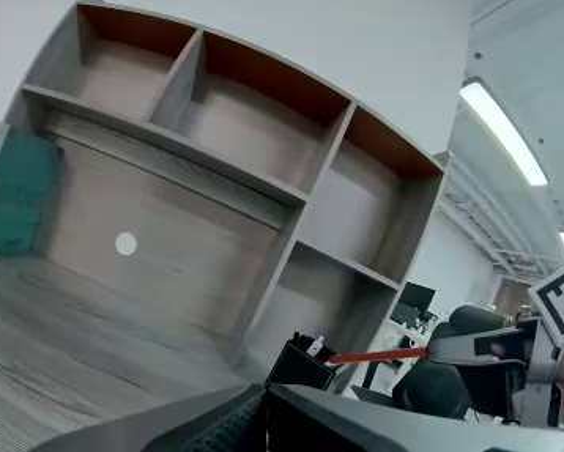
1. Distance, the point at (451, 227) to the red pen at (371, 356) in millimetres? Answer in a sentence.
The 3D distance between the point at (451, 227) and the red pen at (371, 356) comes to 4482mm.
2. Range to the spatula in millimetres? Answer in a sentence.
This photo doesn't show any spatula.
